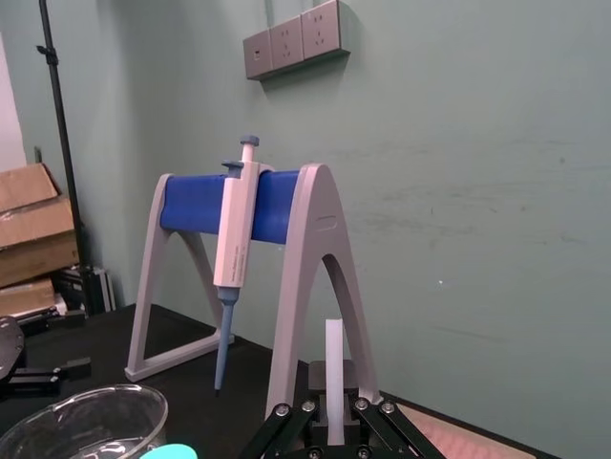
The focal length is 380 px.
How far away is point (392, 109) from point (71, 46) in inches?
58.11

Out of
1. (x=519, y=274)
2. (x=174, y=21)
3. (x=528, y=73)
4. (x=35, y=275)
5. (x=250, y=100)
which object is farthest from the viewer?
(x=35, y=275)

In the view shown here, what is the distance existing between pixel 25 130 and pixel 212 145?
1.760m

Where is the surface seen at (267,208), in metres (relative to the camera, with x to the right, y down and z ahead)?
(-0.040, -0.025, 0.359)

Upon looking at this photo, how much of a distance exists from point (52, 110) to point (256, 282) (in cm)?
154.2

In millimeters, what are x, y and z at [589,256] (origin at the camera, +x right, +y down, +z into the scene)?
(395, 30, 525)

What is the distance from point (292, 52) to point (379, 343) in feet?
2.025

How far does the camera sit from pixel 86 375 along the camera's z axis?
344 mm

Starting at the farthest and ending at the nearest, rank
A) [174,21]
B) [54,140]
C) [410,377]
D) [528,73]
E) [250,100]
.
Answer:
1. [54,140]
2. [174,21]
3. [250,100]
4. [410,377]
5. [528,73]

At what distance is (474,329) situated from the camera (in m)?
0.646

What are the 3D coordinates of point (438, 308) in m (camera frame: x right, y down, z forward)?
(0.235, 0.132, 0.681)

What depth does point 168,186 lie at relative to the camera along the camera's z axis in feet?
1.636

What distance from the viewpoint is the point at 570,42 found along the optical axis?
1.642 ft

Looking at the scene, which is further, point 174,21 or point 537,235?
point 174,21

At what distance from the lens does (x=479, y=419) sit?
66.8 centimetres

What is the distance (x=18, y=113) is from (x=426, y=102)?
243.8 centimetres

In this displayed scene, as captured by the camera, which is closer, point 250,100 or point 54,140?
point 250,100

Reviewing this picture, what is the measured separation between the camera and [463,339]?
662 millimetres

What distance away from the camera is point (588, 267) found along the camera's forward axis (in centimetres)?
52.7

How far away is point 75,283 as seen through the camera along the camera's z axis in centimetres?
154.3

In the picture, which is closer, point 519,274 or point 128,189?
point 519,274

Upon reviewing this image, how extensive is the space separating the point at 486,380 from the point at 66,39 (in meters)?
1.872

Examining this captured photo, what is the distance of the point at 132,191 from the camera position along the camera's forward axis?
1.360 m
